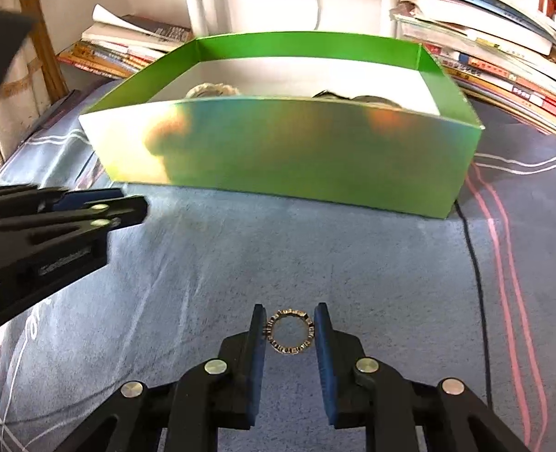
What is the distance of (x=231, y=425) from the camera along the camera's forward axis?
0.061 meters

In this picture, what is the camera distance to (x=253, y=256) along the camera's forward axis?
0.161m

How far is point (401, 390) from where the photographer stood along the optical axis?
0.199 feet

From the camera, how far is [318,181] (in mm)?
169

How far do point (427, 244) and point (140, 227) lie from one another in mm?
191

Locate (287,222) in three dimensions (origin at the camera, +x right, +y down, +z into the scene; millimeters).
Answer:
(6, -2, 175)

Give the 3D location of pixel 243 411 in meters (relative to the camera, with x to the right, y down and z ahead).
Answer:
(-0.010, 0.048, 0.061)

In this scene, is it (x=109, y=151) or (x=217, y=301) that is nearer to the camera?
(x=217, y=301)

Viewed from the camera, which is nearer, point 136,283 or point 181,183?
point 136,283

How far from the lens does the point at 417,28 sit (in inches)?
9.55

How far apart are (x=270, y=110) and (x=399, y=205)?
3.81 inches

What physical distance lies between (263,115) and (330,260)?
0.087m

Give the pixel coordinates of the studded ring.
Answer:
[289,331]

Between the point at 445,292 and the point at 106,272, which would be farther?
the point at 106,272

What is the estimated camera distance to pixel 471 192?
0.576 ft

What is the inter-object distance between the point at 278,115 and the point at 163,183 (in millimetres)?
114

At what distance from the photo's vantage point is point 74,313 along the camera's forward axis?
14.3 cm

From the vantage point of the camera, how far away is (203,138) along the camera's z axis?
0.164m
